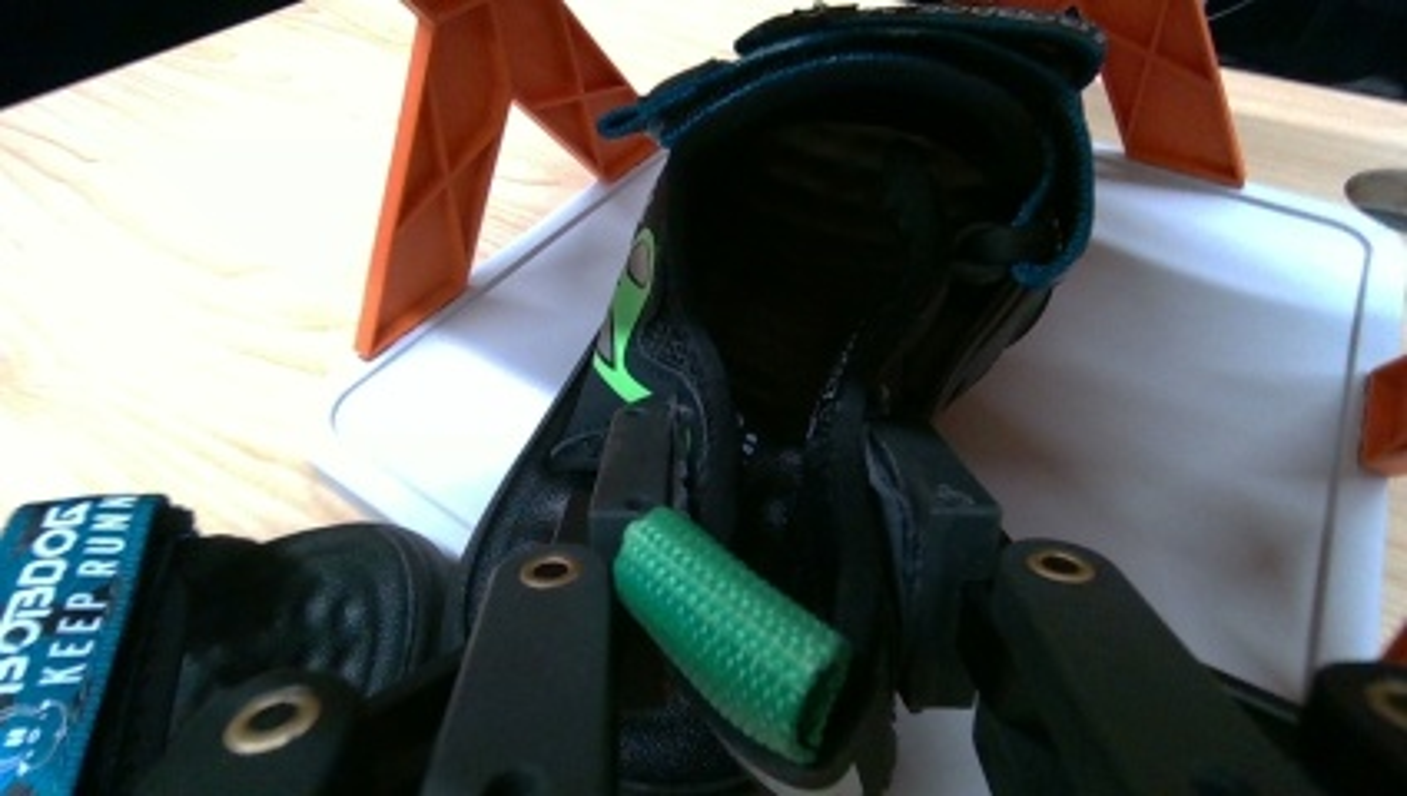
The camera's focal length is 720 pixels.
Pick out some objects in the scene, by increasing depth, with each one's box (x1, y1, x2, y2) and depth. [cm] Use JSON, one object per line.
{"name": "orange plastic bracket", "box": [1361, 355, 1407, 478], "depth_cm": 17.1}
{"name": "white plastic board", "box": [322, 153, 1404, 793], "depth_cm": 18.8}
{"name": "orange plastic bracket", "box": [355, 0, 654, 358], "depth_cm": 19.0}
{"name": "orange plastic bracket", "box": [996, 0, 1244, 186], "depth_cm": 23.8}

